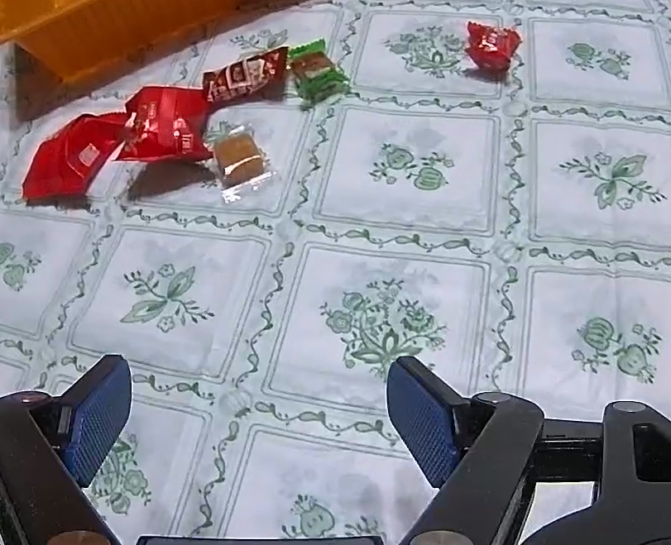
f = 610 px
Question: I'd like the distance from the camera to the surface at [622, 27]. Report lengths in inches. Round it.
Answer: about 13 inches

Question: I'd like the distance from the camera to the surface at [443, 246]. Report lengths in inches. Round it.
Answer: about 11 inches

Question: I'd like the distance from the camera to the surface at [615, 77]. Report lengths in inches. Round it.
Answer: about 12 inches

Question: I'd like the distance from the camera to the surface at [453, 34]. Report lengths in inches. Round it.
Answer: about 14 inches

